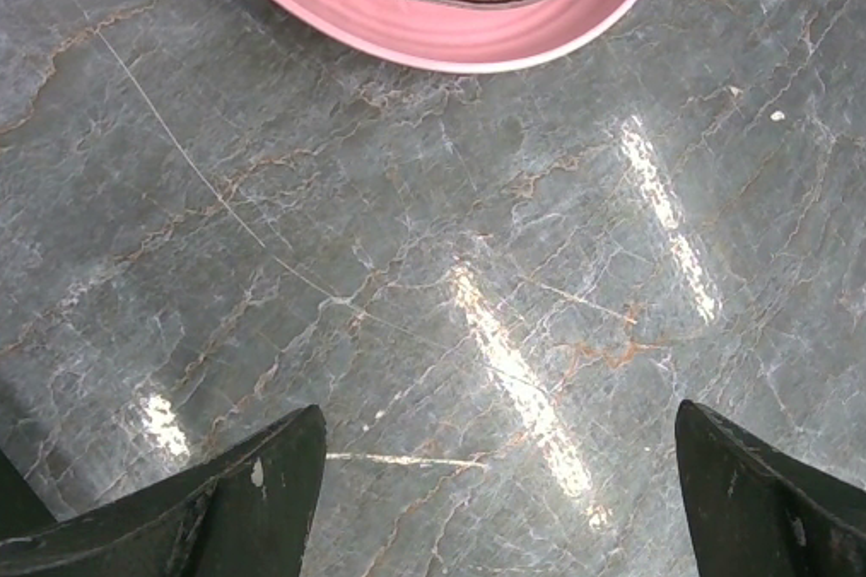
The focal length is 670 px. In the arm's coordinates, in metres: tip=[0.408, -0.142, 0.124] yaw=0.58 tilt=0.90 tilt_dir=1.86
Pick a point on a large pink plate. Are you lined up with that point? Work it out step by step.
Large pink plate: pixel (392, 28)
Going straight down, the gripper lands at: (401, 378)
Offset right in the image: about -0.008 m
Offset up in the image: about 0.121 m
Image right, in the arm's axes = (cos(yaw), sin(yaw)) = (cos(0.58), sin(0.58)) = (0.836, 0.548)
Image up, in the arm's axes = (-sin(yaw), cos(yaw)) = (-0.548, 0.836)
Move = offset right * image right + offset up * image up = -0.008 * (0.836, 0.548) + 0.121 * (-0.548, 0.836) = (-0.073, 0.097) m
Target = tip + move = (0.408, -0.142) + (-0.073, 0.097) = (0.335, -0.045) m
Distance to move = sqrt((-0.073)^2 + 0.097^2) = 0.121 m
Lined up (within 0.02 m)? 0.121 >= 0.02, so no
